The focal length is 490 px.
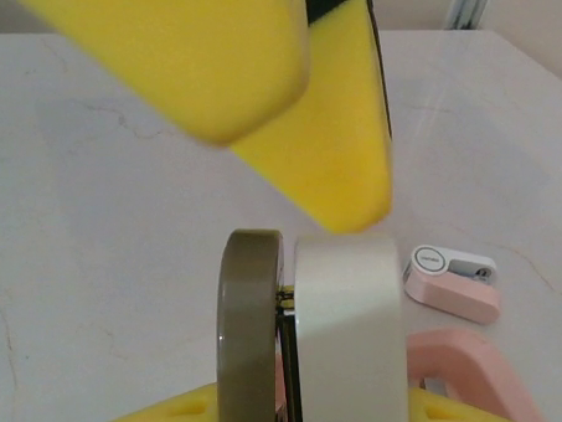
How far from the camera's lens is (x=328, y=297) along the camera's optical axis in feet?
0.220

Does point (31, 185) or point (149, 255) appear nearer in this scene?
point (149, 255)

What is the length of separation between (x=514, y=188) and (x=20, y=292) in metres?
0.406

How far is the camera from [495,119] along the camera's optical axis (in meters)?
0.536

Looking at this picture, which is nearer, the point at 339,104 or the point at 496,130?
the point at 339,104

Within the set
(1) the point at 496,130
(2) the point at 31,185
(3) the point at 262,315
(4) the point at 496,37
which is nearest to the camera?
(3) the point at 262,315

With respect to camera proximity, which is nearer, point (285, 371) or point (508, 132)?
point (285, 371)

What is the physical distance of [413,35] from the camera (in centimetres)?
68.9

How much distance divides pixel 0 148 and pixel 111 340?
8.08 inches

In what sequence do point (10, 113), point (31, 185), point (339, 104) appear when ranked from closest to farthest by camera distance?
1. point (339, 104)
2. point (31, 185)
3. point (10, 113)

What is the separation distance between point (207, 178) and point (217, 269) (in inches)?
3.82

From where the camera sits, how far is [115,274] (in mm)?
312

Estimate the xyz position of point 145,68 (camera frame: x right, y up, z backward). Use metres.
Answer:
(-0.014, 0.015, -0.052)

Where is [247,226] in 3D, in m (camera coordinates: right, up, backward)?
(-0.024, -0.012, -0.359)

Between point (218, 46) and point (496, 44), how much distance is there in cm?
77.7

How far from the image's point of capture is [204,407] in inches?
3.12

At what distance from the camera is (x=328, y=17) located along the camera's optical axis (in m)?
0.129

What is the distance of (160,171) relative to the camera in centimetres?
39.4

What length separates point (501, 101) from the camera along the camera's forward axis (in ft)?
1.888

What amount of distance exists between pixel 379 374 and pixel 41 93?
468mm

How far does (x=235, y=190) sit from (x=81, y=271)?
5.10 inches

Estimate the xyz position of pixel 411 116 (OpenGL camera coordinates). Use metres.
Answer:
(0.139, 0.101, -0.517)

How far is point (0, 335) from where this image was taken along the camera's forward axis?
0.891 feet
